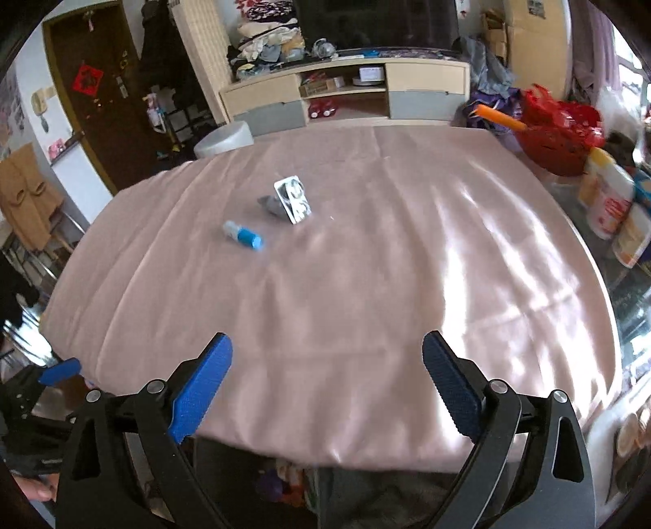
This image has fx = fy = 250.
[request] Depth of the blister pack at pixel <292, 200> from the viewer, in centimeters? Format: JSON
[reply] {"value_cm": 27.7}
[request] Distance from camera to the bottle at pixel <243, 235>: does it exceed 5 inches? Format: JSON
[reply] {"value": true}
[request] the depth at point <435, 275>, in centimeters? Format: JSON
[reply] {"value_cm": 21.0}
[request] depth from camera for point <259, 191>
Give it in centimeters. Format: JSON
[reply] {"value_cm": 35.5}
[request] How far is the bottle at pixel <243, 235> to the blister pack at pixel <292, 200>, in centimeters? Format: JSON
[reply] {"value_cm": 6.9}
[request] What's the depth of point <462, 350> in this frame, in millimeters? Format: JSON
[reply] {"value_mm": 163}
